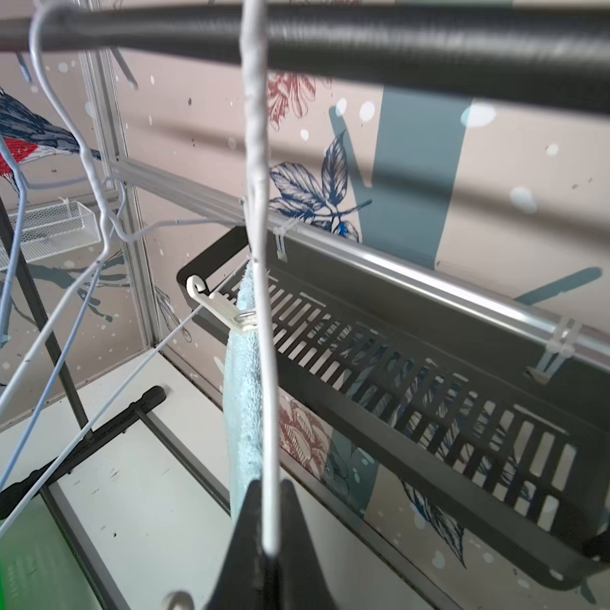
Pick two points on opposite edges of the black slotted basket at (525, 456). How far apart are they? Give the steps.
True span ≈ 13.8 cm
Edge pixels: (411, 486), (481, 321)
Span in pixels = √((481 - 411)² + (486 - 321)²) = 179 px
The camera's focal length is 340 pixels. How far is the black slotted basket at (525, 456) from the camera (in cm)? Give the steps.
Depth = focal length × true span / span in pixels = 340 × 13.8 / 179 = 26.2 cm
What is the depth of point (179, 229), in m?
0.670
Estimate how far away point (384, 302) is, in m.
0.347
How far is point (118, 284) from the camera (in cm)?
81.7
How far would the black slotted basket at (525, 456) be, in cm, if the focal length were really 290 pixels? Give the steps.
Depth = focal length × true span / span in pixels = 290 × 13.8 / 179 = 22.4 cm
